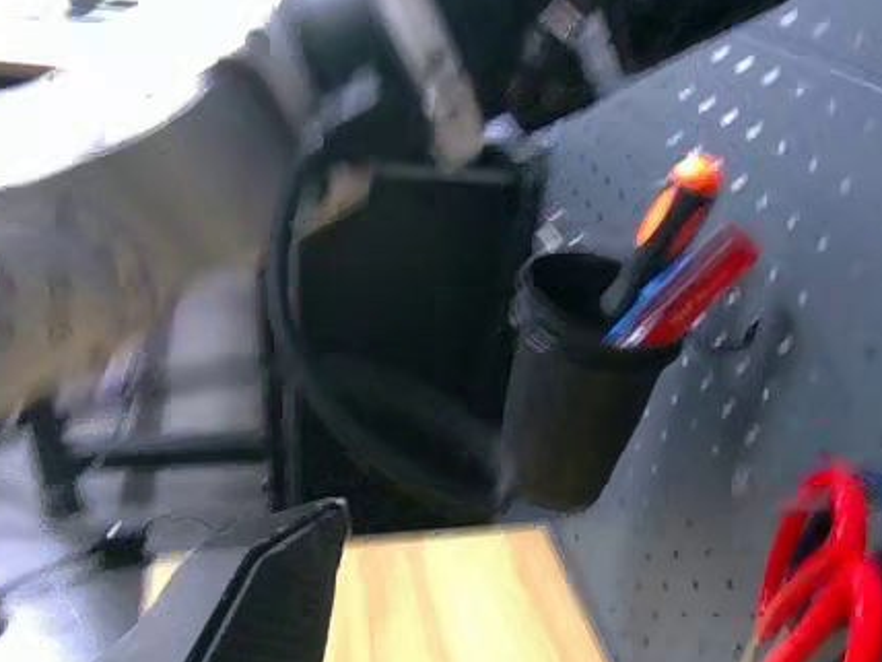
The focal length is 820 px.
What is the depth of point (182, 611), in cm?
7.3
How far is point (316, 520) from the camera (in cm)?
9.5
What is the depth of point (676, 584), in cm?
46.0
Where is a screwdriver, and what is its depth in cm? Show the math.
Location: (674, 219)
Opposite edges: (617, 316), (710, 158)
Size in the image = √((710 - 617)² + (316 - 158)²) = 183 px
Actual size ≈ 7.8 cm
Distance = focal length × actual size / size in the image = 820 × 7.8 / 183 = 35.0 cm
